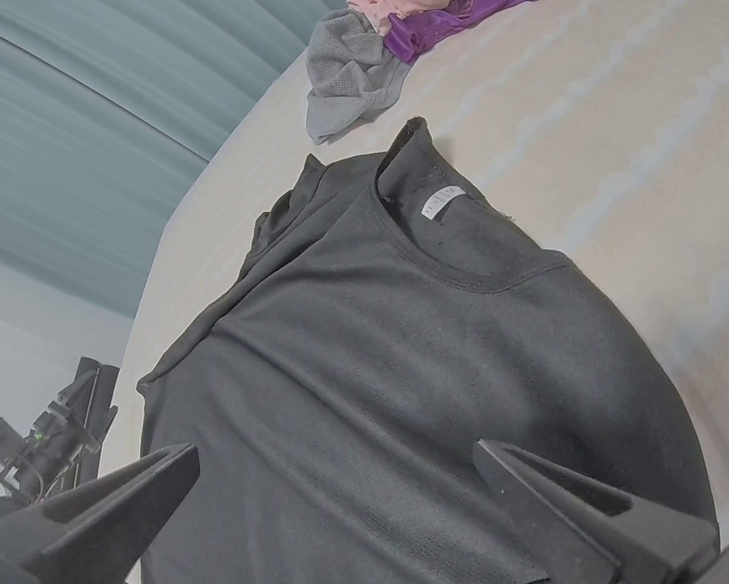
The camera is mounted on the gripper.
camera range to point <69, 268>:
64.1 inches
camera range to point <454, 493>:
4.9 inches
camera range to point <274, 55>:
45.6 inches
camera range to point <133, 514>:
1.9 inches
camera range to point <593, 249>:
5.3 inches
